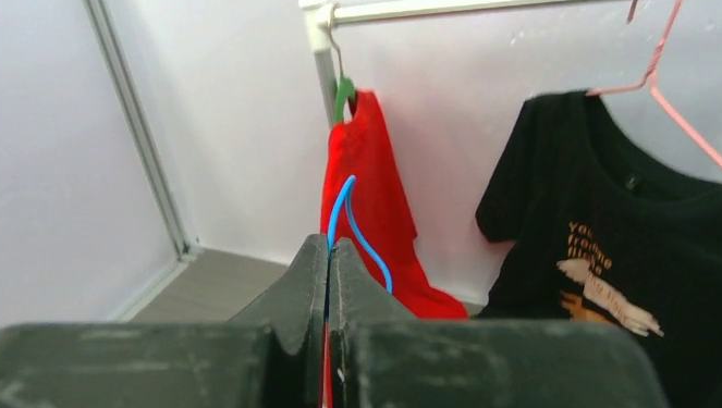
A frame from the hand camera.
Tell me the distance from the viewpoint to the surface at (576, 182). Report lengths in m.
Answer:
The camera is 0.568 m from the surface at (576, 182).
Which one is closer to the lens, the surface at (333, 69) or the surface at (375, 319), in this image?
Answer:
It's the surface at (375, 319).
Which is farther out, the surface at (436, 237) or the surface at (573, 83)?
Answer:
The surface at (436, 237) is more distant.
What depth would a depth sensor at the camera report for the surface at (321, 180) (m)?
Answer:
The camera is 0.881 m from the surface at (321, 180).
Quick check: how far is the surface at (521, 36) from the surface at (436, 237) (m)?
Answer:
Straight line: 0.370 m.
